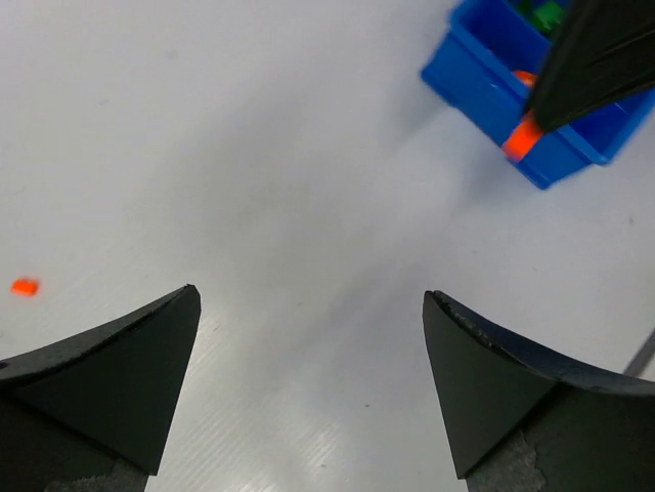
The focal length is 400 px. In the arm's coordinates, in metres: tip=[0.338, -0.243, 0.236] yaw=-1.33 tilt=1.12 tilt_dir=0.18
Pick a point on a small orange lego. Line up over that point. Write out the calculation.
Small orange lego: at (24, 286)
Spot straight below the gripper: (289, 325)
Gap right in the picture ≈ -0.228 m
Gap up in the picture ≈ 0.027 m
Picture right, in the arm's axes = (cos(yaw), sin(yaw)) = (cos(-1.33), sin(-1.33)) = (0.238, -0.971)
Picture up, in the arm's axes = (-sin(yaw), cos(yaw)) = (0.971, 0.238)
Move = gap right × picture right + gap up × picture up = -0.228 × (0.238, -0.971) + 0.027 × (0.971, 0.238) = (-0.028, 0.228) m
Goal = tip + move = (0.338, -0.243) + (-0.028, 0.228) = (0.310, -0.015) m
Length of the move = √((-0.028)² + 0.228²) = 0.230 m
Lined up already (within 0.02 m)? 0.230 ≥ 0.02, so no
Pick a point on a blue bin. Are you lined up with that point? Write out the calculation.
Blue bin: at (465, 72)
Spot straight below the gripper: (289, 325)
Gap right in the picture ≈ 0.161 m
Gap up in the picture ≈ 0.243 m
Picture right, in the arm's axes = (cos(yaw), sin(yaw)) = (cos(-1.33), sin(-1.33)) = (0.238, -0.971)
Picture up, in the arm's axes = (-sin(yaw), cos(yaw)) = (0.971, 0.238)
Move = gap right × picture right + gap up × picture up = 0.161 × (0.238, -0.971) + 0.243 × (0.971, 0.238) = (0.274, -0.098) m
Goal = tip + move = (0.338, -0.243) + (0.274, -0.098) = (0.612, -0.341) m
Length of the move = √(0.274² + (-0.098)²) = 0.291 m
Lined up (within 0.02 m)? 0.291 ≥ 0.02, so no
